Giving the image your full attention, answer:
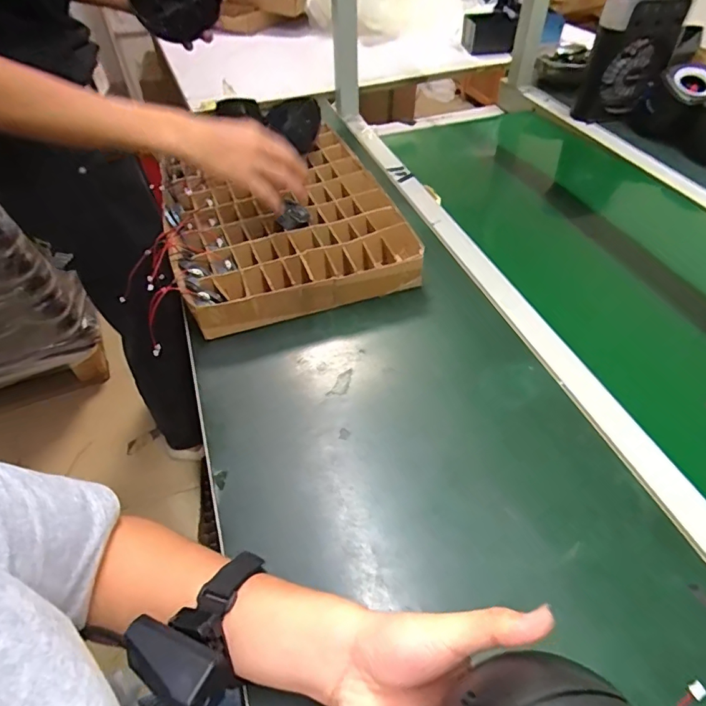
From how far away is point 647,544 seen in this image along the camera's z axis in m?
0.416

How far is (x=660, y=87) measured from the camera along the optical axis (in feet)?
2.947

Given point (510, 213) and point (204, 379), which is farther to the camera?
point (510, 213)

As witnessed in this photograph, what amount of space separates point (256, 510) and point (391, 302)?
0.323m

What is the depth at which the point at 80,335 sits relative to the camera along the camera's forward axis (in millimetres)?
1434

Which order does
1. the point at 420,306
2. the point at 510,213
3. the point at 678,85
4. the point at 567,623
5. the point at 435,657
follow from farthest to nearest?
1. the point at 510,213
2. the point at 678,85
3. the point at 420,306
4. the point at 567,623
5. the point at 435,657

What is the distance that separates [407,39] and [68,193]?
967mm

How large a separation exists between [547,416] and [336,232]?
1.201 feet

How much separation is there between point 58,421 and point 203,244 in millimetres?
1310

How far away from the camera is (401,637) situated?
279mm

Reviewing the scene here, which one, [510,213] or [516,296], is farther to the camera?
[510,213]

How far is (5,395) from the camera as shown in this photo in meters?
1.502

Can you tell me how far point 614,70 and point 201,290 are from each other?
2.952 ft

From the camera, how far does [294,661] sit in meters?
0.303

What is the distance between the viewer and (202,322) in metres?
0.575

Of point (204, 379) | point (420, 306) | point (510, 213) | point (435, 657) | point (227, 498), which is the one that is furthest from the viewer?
point (510, 213)

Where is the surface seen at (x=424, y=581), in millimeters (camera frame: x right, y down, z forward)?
(61, 196, 405)

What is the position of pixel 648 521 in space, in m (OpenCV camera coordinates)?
(0.269, 0.153, 0.430)

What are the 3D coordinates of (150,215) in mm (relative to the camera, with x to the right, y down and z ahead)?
(-378, -257, 884)

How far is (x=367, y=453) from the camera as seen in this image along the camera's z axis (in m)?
0.495

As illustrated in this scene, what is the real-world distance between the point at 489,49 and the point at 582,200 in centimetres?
54.8

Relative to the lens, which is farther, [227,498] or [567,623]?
[227,498]

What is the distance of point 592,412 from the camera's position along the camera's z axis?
1.690 feet
